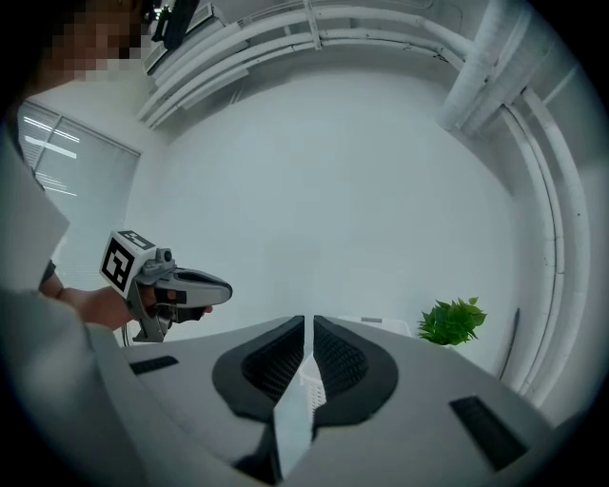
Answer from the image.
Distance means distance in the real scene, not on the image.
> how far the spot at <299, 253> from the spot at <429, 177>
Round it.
79 cm
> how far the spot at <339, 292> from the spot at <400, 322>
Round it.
29 cm
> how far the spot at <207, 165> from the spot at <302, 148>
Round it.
75 cm
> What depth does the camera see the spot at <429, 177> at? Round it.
That's 57 cm.
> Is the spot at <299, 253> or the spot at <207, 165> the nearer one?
Looks like the spot at <299, 253>.
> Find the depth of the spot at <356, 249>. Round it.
Looks like 64 cm.
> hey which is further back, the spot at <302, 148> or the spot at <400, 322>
My answer is the spot at <302, 148>.
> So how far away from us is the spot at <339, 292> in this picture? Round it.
Its depth is about 64 cm.
